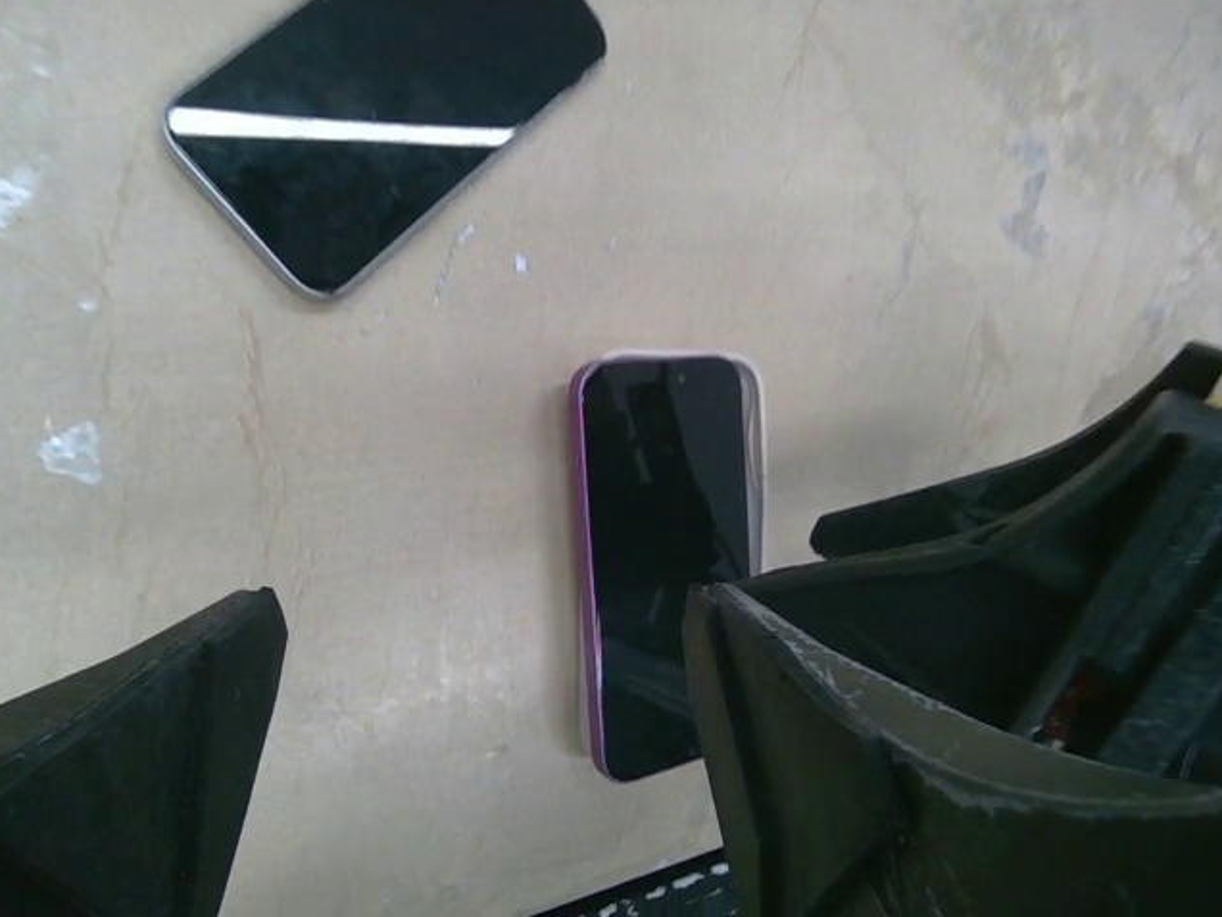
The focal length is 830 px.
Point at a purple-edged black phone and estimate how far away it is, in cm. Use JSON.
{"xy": [667, 406], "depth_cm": 29.7}
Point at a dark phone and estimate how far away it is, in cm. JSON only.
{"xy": [339, 127], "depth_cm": 24.8}
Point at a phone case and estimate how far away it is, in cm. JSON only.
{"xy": [627, 354], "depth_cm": 29.8}
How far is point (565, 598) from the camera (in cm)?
29.5
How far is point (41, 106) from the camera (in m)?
0.223
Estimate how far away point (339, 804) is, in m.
0.263
